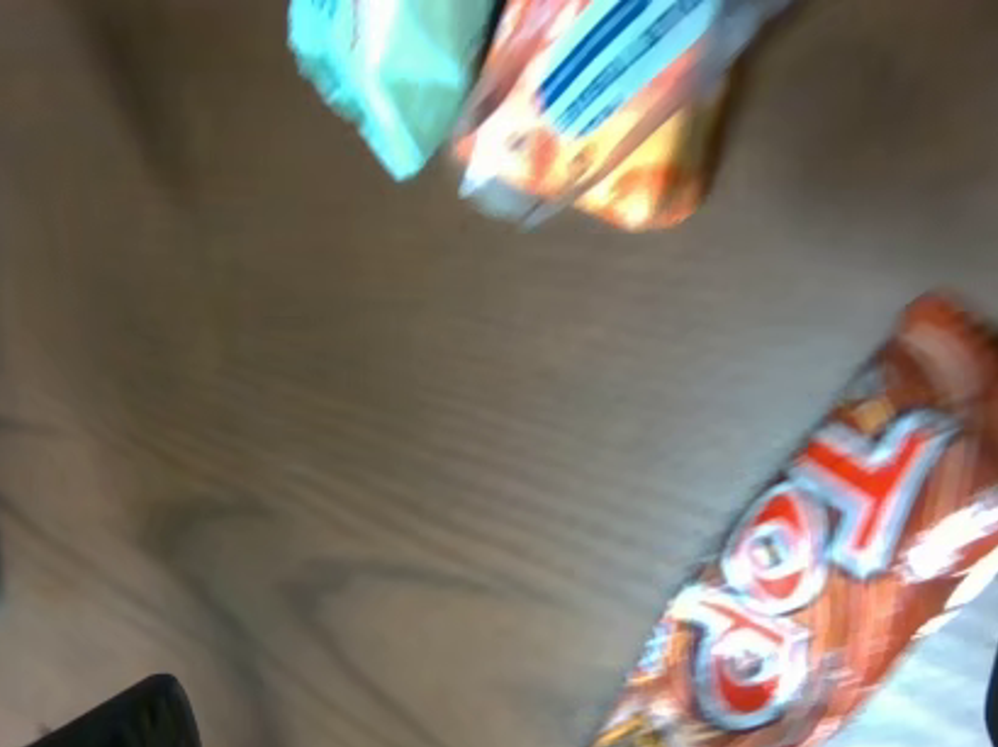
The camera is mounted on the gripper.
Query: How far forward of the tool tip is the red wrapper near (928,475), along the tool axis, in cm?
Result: Approximately 5.8 centimetres.
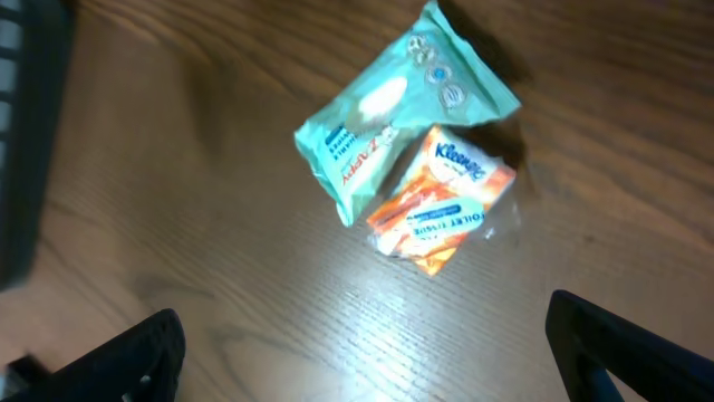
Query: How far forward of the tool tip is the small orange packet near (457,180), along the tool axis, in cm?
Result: Approximately 10.8 centimetres.
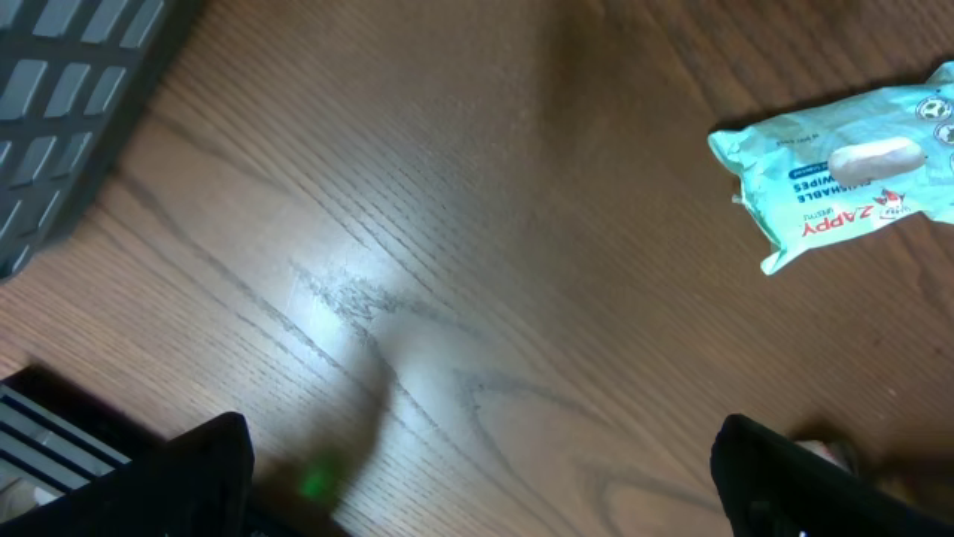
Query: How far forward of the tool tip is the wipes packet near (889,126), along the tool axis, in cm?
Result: Approximately 17.7 centimetres.
